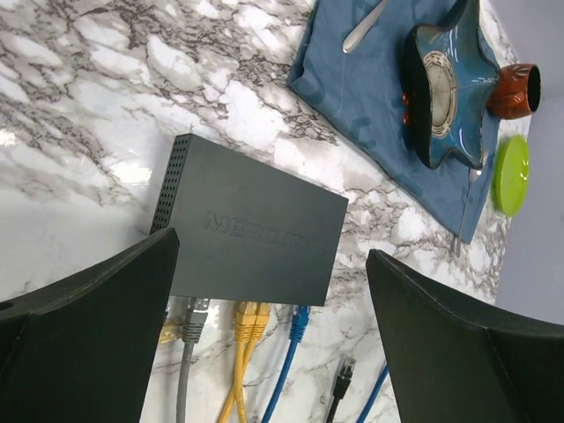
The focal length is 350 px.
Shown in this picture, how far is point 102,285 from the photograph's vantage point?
9.7 centimetres

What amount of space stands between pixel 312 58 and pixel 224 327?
22.5 cm

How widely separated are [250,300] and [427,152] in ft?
0.810

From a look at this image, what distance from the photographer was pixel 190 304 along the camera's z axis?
23.4 cm

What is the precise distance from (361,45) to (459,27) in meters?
0.175

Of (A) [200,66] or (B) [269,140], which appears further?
(B) [269,140]

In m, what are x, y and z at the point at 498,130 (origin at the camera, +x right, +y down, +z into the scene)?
(0.359, -0.142, 0.573)

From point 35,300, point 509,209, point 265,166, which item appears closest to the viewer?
point 35,300

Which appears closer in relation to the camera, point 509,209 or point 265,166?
point 265,166

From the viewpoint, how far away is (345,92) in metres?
0.306

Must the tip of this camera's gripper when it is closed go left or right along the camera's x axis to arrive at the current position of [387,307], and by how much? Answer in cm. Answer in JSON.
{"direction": "right", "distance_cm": 4.3}

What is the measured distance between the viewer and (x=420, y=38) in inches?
13.72

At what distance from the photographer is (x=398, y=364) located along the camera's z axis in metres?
0.111

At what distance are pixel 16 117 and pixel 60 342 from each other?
0.499 ft

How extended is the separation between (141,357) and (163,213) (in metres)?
0.112

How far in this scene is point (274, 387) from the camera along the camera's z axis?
12.25 inches

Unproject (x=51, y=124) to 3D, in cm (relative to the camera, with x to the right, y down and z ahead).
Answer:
(-12.5, -4.9, 18.3)

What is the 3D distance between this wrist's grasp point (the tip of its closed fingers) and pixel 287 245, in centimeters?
11.9

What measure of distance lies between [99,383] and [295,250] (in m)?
0.194

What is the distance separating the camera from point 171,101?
22.3cm

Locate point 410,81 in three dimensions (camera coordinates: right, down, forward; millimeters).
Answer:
(137, -146, 373)

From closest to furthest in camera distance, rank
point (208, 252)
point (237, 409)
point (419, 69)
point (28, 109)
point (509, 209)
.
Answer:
1. point (28, 109)
2. point (208, 252)
3. point (237, 409)
4. point (419, 69)
5. point (509, 209)

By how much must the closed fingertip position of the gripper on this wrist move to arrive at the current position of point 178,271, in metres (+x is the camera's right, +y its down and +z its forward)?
(-0.058, 0.015, 0.061)

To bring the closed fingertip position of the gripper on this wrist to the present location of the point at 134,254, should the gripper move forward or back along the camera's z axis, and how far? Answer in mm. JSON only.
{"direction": "back", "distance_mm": 25}

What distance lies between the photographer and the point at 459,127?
0.454 m

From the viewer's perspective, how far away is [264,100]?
0.885ft
